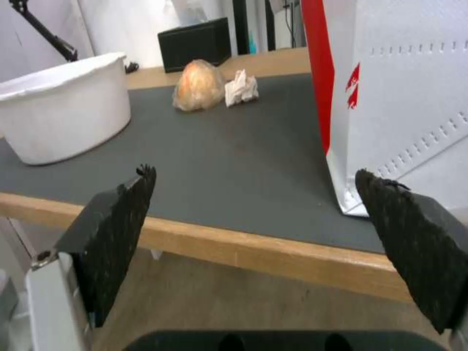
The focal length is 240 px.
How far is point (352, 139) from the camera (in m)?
0.178
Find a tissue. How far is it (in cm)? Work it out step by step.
Pixel: (241, 87)
Opposite edges: (225, 91), (256, 81)
Span in pixels = sqrt((256 - 225)**2 + (91 - 81)**2) = 33 px
Physical span ~ 5.9 cm
Depth = focal length * physical span / span in pixels = 240 * 5.9 / 33 = 42.9 cm
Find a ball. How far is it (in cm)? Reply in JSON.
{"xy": [198, 85], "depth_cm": 42.7}
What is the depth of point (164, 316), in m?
1.068
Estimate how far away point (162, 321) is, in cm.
105.2
